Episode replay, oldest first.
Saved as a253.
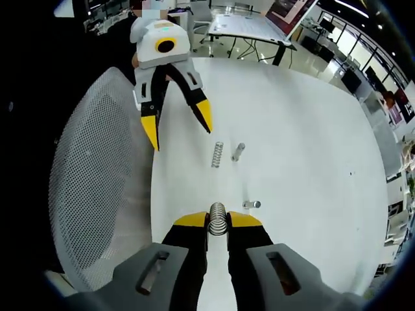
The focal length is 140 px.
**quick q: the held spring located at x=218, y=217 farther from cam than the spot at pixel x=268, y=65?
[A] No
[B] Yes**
A

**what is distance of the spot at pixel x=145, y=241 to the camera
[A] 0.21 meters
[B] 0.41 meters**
A

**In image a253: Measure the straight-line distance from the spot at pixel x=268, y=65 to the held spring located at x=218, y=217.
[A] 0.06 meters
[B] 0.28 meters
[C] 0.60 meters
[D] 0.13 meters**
C

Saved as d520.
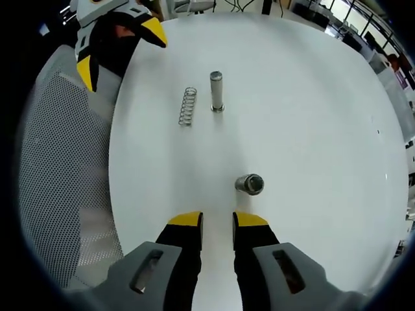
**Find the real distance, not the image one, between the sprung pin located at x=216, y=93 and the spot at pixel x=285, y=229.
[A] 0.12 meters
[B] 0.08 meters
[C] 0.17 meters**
C

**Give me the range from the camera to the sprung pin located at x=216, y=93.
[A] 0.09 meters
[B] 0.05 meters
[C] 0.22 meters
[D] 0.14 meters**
D

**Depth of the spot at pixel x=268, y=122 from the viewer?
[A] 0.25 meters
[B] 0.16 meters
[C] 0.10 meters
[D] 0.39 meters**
B

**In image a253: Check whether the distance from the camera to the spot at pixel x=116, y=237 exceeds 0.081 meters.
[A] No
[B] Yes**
B

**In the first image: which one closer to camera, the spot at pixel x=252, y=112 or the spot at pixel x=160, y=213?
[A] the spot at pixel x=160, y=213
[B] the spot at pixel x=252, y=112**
A

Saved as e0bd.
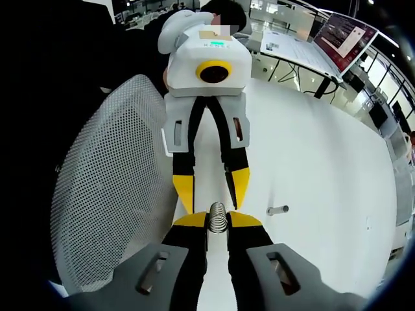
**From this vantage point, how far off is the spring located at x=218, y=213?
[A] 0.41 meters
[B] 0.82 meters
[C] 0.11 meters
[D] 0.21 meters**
C

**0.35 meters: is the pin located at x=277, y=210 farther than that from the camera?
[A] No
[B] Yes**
A

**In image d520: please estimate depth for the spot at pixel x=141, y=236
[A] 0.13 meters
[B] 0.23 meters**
A

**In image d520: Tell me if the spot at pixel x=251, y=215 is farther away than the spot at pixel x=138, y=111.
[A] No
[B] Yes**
A

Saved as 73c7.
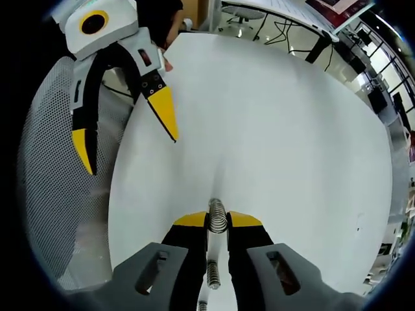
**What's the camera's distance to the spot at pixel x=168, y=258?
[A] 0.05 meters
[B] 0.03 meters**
A

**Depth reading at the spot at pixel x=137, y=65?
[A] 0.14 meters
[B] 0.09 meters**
B

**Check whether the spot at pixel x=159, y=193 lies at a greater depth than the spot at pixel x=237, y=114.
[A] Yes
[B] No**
B

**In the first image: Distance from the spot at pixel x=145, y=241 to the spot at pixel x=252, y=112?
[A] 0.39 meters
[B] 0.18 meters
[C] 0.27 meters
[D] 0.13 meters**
A

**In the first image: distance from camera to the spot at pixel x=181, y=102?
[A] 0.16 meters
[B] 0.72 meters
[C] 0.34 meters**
C

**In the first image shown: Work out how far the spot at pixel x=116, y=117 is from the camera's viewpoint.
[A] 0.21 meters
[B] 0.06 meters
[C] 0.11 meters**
A

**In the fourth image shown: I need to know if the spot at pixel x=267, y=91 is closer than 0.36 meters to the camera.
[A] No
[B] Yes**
B

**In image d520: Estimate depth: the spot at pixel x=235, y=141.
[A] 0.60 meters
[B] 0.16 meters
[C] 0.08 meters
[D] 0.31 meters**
B

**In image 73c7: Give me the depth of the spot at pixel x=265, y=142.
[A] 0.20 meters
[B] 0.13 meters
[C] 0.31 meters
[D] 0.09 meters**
A

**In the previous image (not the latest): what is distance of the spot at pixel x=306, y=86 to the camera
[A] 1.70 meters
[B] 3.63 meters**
A

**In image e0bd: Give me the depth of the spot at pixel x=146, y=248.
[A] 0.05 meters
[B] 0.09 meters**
A

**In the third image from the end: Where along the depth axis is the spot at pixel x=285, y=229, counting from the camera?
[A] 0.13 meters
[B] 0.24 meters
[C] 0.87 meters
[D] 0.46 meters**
A

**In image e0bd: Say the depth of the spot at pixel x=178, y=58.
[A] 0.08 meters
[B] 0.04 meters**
A

